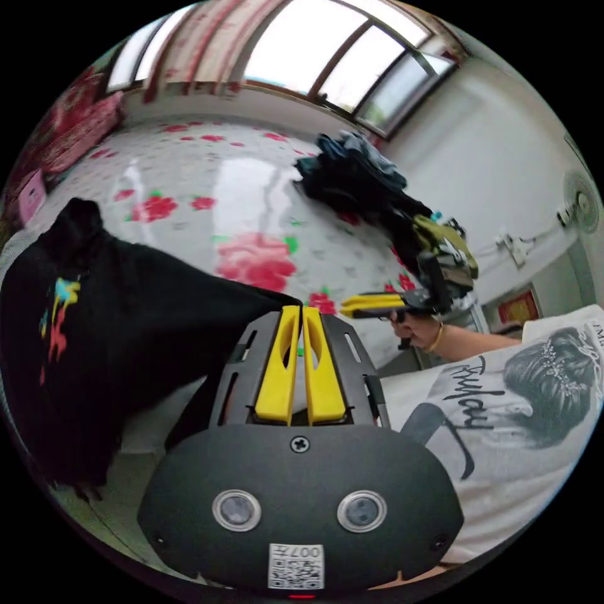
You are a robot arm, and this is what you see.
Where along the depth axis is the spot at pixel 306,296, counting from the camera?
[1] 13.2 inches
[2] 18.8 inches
[2] 18.8 inches
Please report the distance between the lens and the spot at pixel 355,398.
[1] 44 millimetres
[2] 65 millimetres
[2] 65 millimetres
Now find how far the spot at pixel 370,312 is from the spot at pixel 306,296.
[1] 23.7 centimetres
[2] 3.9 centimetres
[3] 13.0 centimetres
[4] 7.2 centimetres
[1] 23.7 centimetres
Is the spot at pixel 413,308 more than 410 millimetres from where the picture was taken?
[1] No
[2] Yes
[1] No
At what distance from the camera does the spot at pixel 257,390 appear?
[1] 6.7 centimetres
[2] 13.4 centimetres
[1] 6.7 centimetres
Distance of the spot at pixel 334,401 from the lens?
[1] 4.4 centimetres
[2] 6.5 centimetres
[2] 6.5 centimetres
